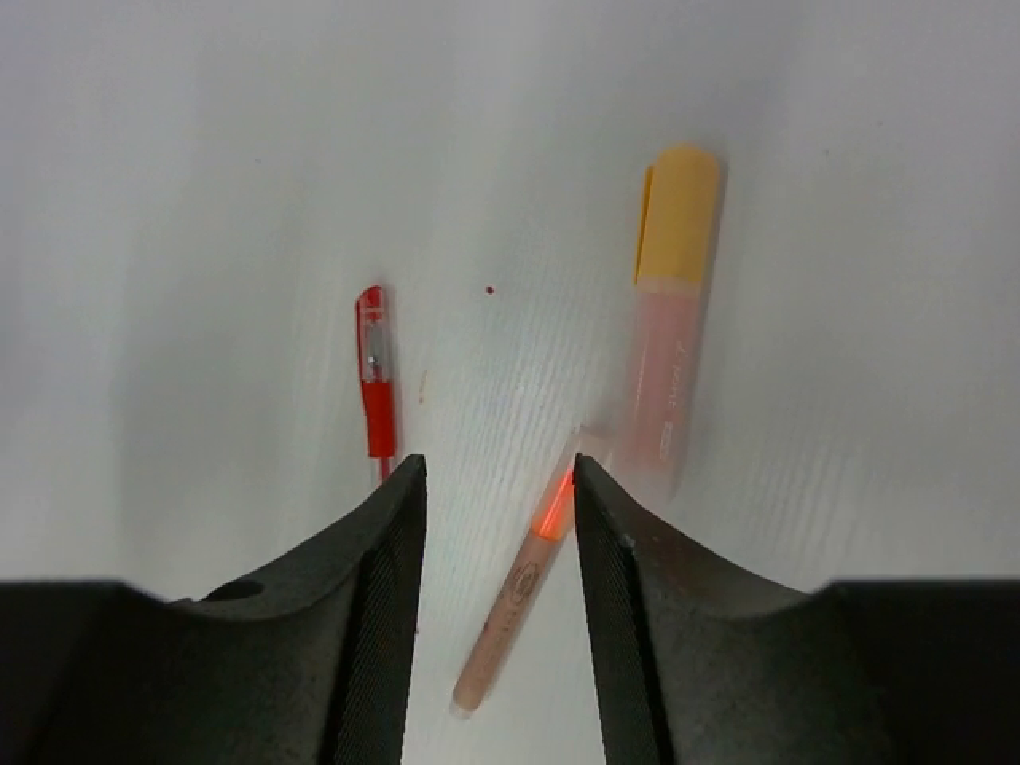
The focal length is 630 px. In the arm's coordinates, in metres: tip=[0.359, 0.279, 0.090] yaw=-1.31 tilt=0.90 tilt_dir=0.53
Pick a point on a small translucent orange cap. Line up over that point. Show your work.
Small translucent orange cap: pixel (553, 513)
Where the gripper would land: (571, 440)
Gap right in the image ≈ -0.007 m
Gap up in the image ≈ -0.027 m
Image right, in the arm's axes = (cos(yaw), sin(yaw)) = (cos(-1.31), sin(-1.31)) = (0.258, -0.966)
Image up, in the arm's axes = (-sin(yaw), cos(yaw)) = (0.966, 0.258)
Move = gap right · image right + gap up · image up = -0.007 · (0.258, -0.966) + (-0.027) · (0.966, 0.258) = (-0.028, 0.000) m
Goal = tip + move = (0.359, 0.279) + (-0.028, 0.000) = (0.331, 0.279) m
Length of the move = √((-0.028)² + 0.000²) = 0.028 m
Lined up to begin with (within 0.02 m)? 0.028 ≥ 0.02, so no
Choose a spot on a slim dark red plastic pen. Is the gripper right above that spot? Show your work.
Slim dark red plastic pen: pixel (370, 309)
Where the gripper would land: (571, 440)
Gap right in the image ≈ -0.077 m
Gap up in the image ≈ 0.049 m
Image right, in the arm's axes = (cos(yaw), sin(yaw)) = (cos(-1.31), sin(-1.31)) = (0.258, -0.966)
Image up, in the arm's axes = (-sin(yaw), cos(yaw)) = (0.966, 0.258)
Move = gap right · image right + gap up · image up = -0.077 · (0.258, -0.966) + 0.049 · (0.966, 0.258) = (0.027, 0.087) m
Goal = tip + move = (0.359, 0.279) + (0.027, 0.087) = (0.386, 0.366) m
Length of the move = √(0.027² + 0.087²) = 0.091 m
Lined up (within 0.02 m)? 0.091 ≥ 0.02, so no
